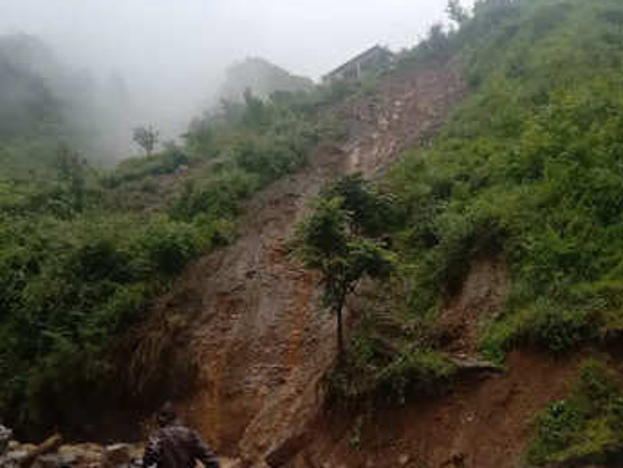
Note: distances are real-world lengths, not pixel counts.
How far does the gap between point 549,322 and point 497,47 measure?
21406 mm

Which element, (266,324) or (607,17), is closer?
(266,324)

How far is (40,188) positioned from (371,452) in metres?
20.9

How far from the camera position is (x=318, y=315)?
15.3m

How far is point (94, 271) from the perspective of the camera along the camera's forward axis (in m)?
18.0

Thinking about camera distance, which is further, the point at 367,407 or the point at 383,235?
the point at 383,235

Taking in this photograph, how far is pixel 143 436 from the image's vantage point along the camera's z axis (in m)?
14.9

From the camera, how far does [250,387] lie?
14.1 m

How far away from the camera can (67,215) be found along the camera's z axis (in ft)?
82.0

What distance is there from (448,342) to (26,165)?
42.0 metres

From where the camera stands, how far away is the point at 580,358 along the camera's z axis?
9.89 meters

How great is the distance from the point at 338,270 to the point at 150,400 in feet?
19.1

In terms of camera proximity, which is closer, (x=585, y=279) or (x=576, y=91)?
(x=585, y=279)

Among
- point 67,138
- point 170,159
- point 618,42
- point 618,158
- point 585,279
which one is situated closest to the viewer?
point 585,279

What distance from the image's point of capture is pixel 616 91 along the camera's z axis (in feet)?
55.9

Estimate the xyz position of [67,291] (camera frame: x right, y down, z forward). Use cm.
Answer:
(-596, 146, 1781)

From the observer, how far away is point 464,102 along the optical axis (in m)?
25.4

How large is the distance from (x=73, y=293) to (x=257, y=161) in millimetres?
8271

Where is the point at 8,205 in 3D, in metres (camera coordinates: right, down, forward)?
(-12.48, -1.13, 30.46)

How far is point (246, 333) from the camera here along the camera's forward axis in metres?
15.3

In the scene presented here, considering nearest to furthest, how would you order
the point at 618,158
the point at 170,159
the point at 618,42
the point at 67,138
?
the point at 618,158 < the point at 618,42 < the point at 170,159 < the point at 67,138

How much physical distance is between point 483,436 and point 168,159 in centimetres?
2228

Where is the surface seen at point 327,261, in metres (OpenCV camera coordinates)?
(0.30, 0.49, 12.29)
